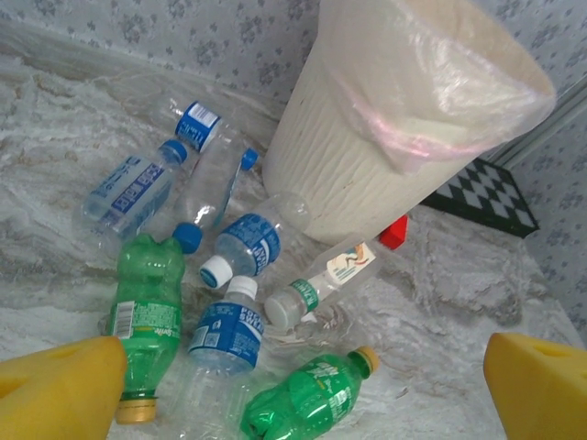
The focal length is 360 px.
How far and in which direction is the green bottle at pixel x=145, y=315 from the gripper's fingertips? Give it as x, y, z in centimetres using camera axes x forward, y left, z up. (20.8, 12.9, -4.5)
